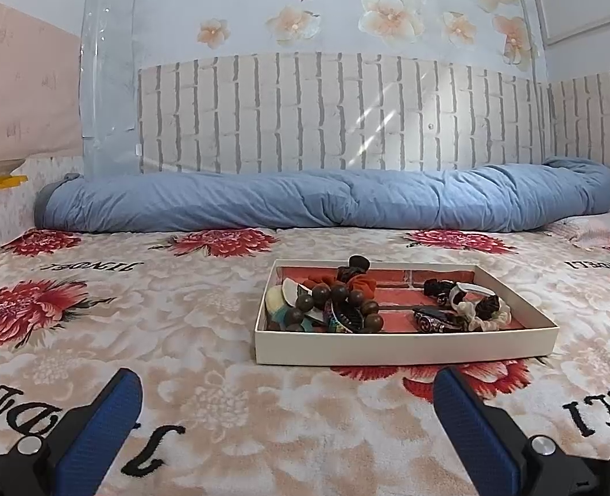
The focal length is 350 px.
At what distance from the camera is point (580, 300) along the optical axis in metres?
0.43

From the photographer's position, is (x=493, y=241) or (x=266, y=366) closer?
(x=266, y=366)

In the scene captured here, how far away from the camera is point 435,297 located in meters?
0.48

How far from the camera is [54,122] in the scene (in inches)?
39.89

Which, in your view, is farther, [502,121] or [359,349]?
[502,121]

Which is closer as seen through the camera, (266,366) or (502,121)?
(266,366)

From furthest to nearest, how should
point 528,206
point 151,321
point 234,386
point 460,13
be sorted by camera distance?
point 460,13 > point 528,206 > point 151,321 > point 234,386

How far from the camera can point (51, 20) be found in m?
0.87

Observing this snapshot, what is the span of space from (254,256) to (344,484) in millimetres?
554

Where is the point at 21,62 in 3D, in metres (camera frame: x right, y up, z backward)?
(-0.920, 0.645, -0.773)

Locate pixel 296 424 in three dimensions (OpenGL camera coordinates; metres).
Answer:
(-0.005, -0.130, -0.241)

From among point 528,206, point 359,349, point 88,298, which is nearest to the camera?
point 359,349

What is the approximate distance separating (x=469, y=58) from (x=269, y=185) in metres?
1.08

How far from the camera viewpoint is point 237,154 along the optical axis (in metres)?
1.35

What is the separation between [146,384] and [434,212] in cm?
87.6

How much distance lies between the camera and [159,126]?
1.31 metres

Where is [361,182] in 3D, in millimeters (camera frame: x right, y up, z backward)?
(164, 192, -1021)

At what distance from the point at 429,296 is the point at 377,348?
212mm

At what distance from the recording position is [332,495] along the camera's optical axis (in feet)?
0.57

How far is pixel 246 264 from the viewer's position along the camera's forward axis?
643 millimetres

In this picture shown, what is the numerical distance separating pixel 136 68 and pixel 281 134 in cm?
69.4

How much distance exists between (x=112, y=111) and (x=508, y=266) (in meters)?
1.50

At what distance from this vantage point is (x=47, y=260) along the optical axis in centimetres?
68.9
